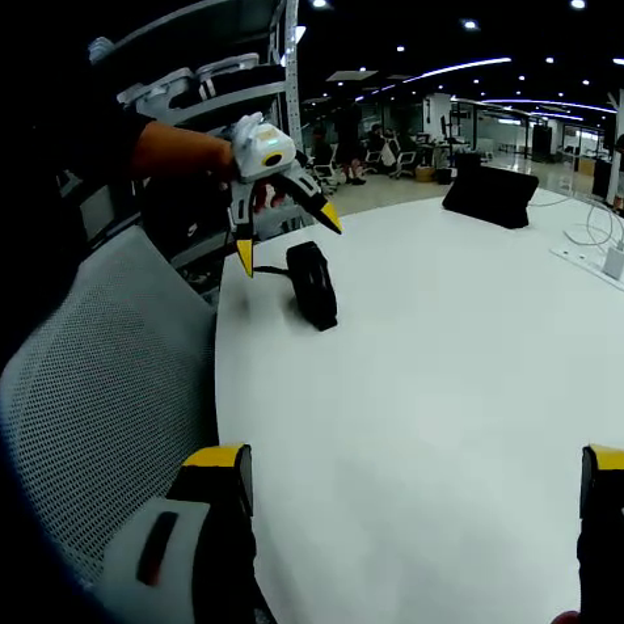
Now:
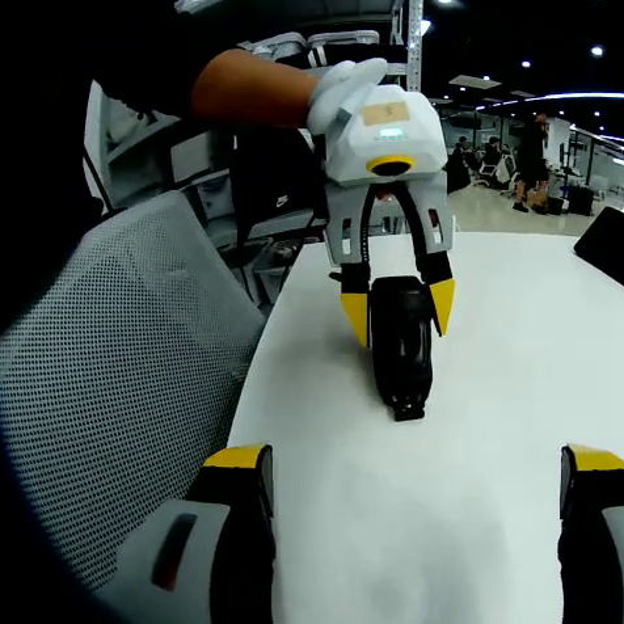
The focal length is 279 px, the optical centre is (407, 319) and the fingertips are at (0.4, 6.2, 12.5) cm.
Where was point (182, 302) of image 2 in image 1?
[154, 313]
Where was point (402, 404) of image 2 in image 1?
[321, 321]
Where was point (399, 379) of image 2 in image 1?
[314, 303]
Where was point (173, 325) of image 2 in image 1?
[146, 333]
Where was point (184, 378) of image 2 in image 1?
[160, 371]
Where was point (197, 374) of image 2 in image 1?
[170, 366]
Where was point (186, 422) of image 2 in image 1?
[168, 406]
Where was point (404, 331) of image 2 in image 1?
[310, 267]
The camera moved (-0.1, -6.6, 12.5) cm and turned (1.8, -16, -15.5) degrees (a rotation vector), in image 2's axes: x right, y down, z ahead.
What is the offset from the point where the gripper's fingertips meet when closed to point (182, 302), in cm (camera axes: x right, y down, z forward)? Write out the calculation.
Match in image 1: (154, 313)
Lens distortion: too large to triangulate
Depth by eye ≈ 20.3 cm
Right of the camera ≈ -21.6 cm
Down from the camera ≈ -1.6 cm
Offset = (right, down, depth) - fingertips = (-21.6, -1.6, 20.3) - (0.4, 6.2, 12.5) = (-22.0, -7.8, 7.8) cm
Is that point where the fingertips would close? no
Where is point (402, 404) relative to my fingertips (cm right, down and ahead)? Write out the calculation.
Match in image 1: (321, 321)
Lens distortion: small
Corrected for the turn = (321, 321) rotated by (-1.8, 16, 15.5) degrees = (402, 318)
Shift in y = 318 - 404 = -86 px
Pixels from centre = 318 - 319 = -1 px
Depth = (focal length * move down - pixels from centre * move ahead) / shift = (279 * (-6.6) - (-1) * 12.5) / (-86) = (-1841.4 - (-12.5)) / (-86) = -1828.9 / (-86) = 21.3 cm
Right of the camera ≈ -0.4 cm
Down from the camera ≈ 6.7 cm
Offset = (right, down, depth) - fingertips = (-0.4, 6.7, 21.3) - (0.4, 6.2, 12.5) = (-0.8, 0.5, 8.8) cm
Is that point where the fingertips would close? no
